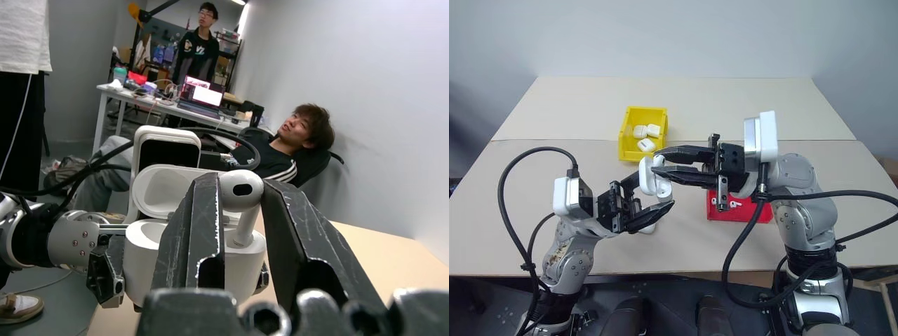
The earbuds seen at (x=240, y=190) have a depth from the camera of 95 millimeters.
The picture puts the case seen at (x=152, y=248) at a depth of 124 millimeters.
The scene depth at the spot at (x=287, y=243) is 68 millimeters.
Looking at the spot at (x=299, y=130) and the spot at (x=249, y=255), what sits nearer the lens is the spot at (x=249, y=255).
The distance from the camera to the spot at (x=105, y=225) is 258 millimeters.
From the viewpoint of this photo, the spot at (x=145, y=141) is 180 millimeters away.
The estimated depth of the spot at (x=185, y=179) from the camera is 169 millimeters.
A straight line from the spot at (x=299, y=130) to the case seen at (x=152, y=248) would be 1181 millimeters long.
